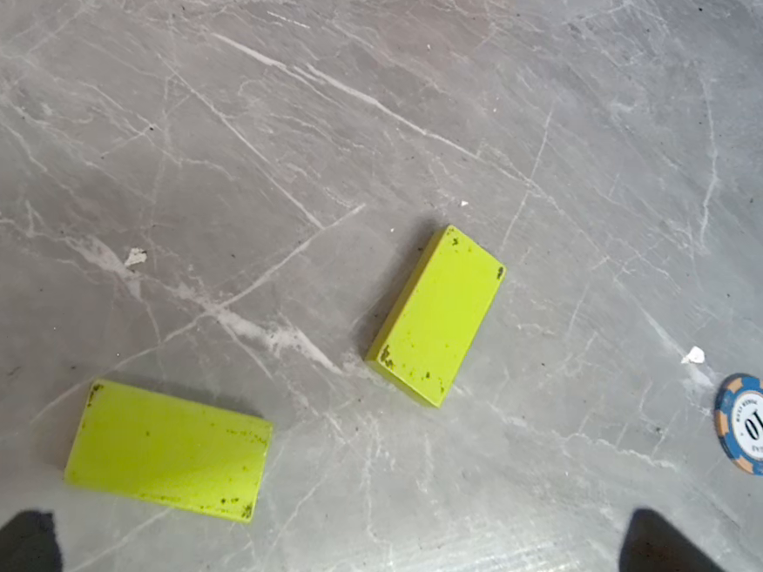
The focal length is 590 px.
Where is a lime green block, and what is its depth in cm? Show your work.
Position in the image: (170, 449)
Edge pixels: (78, 429), (263, 475)
Size in pixels = √((263 − 78)² + (475 − 429)²) = 191 px
True size ≈ 6.0 cm
Depth = focal length × true size ÷ size in pixels = 590 × 6.0 ÷ 191 = 18.5 cm
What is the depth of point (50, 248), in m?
0.207
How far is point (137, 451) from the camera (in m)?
0.186
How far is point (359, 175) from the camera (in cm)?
24.6
